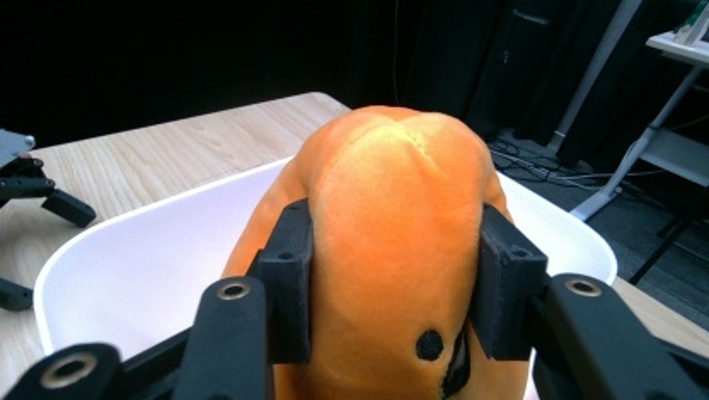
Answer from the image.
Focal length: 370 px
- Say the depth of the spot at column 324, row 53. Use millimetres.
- About 1365 millimetres
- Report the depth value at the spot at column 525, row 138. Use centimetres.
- About 203.4 centimetres
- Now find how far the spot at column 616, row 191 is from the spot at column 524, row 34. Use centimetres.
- About 85.9 centimetres
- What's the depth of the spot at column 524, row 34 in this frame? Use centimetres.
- About 140.5 centimetres
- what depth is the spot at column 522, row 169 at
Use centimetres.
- About 180.7 centimetres
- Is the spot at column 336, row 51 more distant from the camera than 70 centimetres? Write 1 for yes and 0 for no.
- 1
